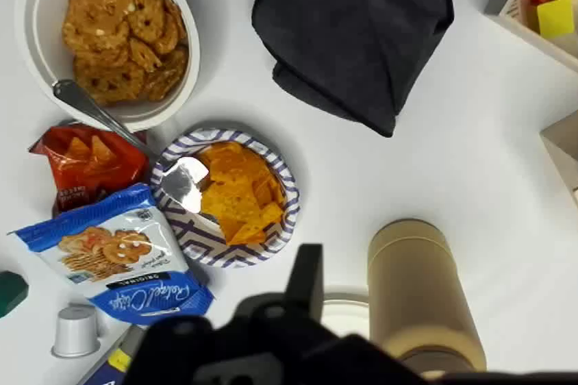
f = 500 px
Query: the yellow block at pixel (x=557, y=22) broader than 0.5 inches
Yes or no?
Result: Yes
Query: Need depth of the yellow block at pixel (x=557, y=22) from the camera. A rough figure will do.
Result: Around 18 inches.
